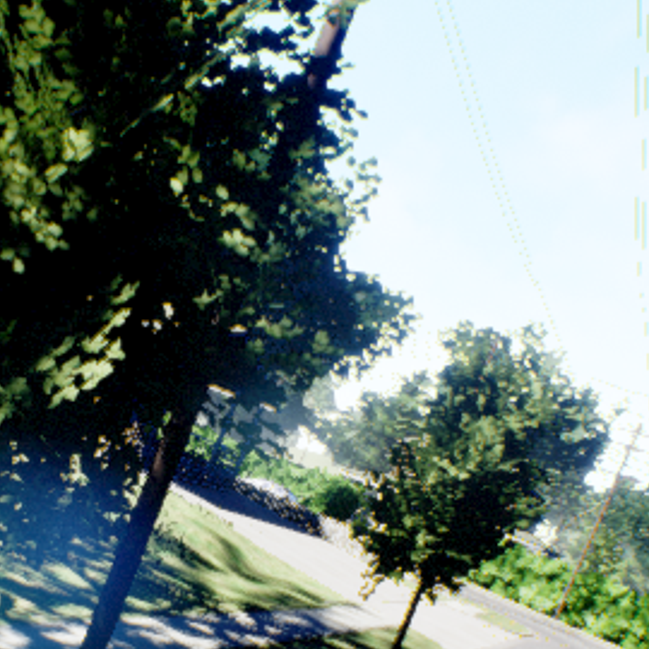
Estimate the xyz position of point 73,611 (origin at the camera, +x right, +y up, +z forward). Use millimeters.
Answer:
(-3570, -4090, 10064)

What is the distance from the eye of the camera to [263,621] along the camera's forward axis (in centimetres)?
1406

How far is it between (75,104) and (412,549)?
12.0m

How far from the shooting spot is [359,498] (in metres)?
14.6

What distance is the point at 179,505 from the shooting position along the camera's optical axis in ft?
69.1

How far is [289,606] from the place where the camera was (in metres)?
16.5

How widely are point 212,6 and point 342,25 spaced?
3.73 feet

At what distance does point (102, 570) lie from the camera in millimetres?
12875

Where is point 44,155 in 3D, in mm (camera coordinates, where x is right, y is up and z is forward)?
(-1210, 708, 3344)

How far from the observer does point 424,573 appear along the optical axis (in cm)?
1443

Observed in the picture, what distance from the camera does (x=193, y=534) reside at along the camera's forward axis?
18988 mm

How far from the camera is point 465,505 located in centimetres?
1402

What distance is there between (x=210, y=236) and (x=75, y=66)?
94 centimetres

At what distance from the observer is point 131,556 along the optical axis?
6.20 metres

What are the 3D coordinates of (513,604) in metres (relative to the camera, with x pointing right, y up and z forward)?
(10.74, -16.31, 44.59)

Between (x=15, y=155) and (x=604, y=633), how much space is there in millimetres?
48622
